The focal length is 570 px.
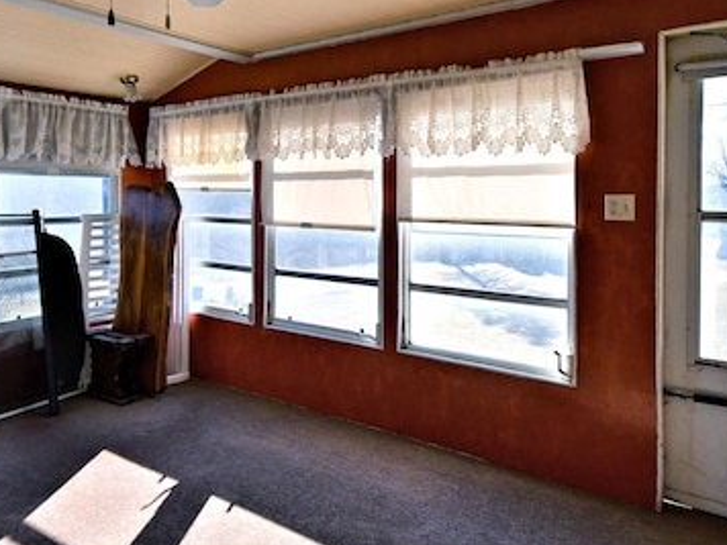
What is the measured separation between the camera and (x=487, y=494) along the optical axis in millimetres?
3025

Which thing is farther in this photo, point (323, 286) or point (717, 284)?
point (323, 286)

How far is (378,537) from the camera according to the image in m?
2.62

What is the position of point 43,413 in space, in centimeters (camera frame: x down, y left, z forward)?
(97, 222, 379)

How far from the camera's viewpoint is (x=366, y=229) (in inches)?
144

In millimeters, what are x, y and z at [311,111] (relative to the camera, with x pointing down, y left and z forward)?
(-1083, 359, 3665)

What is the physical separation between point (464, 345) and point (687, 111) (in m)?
1.64

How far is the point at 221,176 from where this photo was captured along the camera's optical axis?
14.2 ft

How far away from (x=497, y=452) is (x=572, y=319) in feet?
2.85

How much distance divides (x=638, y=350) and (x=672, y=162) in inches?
35.8

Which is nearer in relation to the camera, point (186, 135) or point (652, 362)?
point (652, 362)

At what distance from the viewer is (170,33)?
10.8 feet

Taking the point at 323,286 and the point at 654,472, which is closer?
the point at 654,472

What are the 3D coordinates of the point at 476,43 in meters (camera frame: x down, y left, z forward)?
(-1.29, -0.62, 3.16)

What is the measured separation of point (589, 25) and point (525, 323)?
1.57 metres

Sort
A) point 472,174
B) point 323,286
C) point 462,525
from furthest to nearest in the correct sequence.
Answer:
point 323,286 → point 472,174 → point 462,525

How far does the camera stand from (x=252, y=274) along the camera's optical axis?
422cm

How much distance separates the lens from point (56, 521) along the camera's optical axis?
255 centimetres

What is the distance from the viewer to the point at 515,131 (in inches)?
117

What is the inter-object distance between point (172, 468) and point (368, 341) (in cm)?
140

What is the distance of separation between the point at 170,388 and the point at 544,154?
3162 mm

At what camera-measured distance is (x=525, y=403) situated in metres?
3.24

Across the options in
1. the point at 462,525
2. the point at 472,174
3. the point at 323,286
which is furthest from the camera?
the point at 323,286
